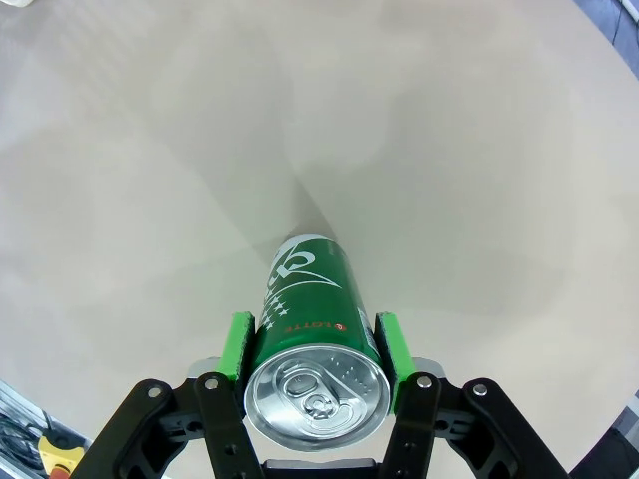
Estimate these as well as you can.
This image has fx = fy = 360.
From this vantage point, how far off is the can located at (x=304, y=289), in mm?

It's roughly 143mm from the lens.

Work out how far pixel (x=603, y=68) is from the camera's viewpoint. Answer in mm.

It's 229mm away.

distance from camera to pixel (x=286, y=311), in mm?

Its depth is about 130mm.

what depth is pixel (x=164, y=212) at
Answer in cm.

Close to 23.9cm.

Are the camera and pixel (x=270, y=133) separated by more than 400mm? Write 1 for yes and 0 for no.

0

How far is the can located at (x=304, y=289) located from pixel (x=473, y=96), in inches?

Straight line: 7.5in.

